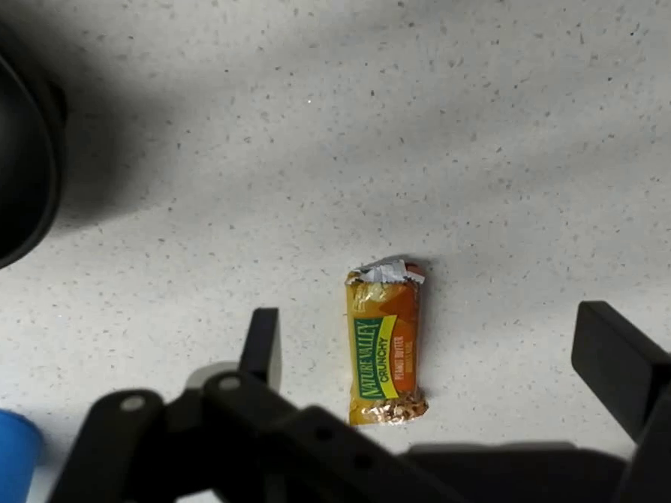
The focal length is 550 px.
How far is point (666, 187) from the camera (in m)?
0.306
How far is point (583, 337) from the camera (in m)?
0.154
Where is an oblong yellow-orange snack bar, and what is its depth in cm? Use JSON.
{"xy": [388, 402], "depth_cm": 35.3}
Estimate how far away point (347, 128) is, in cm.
27.3
